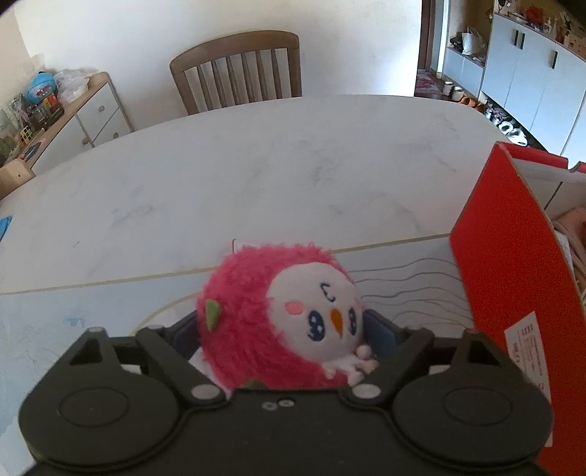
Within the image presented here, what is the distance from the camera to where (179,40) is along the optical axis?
27.98 inches

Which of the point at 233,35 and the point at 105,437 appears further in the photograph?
the point at 233,35

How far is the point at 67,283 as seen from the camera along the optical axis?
0.756ft

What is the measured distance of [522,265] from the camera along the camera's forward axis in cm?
10.9

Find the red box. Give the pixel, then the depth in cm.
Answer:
[513, 278], 11.8 cm

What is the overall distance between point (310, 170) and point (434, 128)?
201 mm

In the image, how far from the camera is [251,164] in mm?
294

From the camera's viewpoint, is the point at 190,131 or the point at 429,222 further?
the point at 190,131

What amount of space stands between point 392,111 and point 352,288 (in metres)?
0.322

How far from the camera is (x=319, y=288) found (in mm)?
128

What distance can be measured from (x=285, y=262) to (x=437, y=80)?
2.955 meters

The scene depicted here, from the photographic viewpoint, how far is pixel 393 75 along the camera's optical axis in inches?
36.01

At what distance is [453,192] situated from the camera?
0.799 feet

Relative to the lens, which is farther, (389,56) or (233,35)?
(389,56)

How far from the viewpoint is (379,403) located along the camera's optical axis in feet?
0.180

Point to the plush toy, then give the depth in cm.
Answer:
[282, 318], 11.7 cm

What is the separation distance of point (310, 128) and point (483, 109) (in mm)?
2276

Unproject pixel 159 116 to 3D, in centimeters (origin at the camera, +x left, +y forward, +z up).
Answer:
(54.3, 95.8, 55.6)

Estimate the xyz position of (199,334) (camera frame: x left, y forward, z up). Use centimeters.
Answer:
(4.2, 12.1, -4.1)
